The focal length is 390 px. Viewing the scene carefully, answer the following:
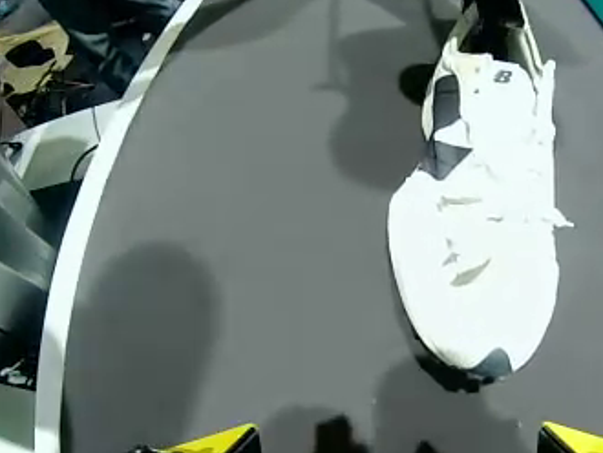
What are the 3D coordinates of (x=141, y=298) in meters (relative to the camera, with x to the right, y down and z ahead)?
(-0.129, 0.051, 0.287)

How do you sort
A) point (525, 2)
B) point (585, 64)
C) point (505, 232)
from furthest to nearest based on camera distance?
point (525, 2) → point (585, 64) → point (505, 232)

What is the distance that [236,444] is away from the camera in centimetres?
9.1

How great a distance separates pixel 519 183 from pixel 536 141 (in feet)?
0.125

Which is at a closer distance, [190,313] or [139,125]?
[190,313]

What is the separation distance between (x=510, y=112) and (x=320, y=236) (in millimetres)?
160

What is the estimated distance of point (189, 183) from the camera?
33.3 centimetres

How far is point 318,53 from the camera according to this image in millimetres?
399

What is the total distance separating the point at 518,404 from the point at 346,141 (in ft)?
0.814

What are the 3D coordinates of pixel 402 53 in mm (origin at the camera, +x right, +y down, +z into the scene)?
(99, -192, 385)

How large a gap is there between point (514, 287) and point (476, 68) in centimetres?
15.3

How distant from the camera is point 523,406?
0.664 ft

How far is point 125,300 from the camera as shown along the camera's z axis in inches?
11.38

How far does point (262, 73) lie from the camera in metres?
0.394

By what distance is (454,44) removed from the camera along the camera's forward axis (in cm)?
25.9

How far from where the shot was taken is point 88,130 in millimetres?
767

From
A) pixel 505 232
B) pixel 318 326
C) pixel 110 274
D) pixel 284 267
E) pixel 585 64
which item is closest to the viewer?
pixel 505 232

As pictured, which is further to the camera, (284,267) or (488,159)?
(284,267)

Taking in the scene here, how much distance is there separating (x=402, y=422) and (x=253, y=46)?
1.369 feet

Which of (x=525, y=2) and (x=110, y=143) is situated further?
(x=525, y=2)

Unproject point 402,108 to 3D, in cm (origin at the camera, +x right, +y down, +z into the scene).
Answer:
(8.8, -11.2, 34.1)

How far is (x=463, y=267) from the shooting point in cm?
19.6

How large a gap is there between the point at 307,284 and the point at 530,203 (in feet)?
0.514
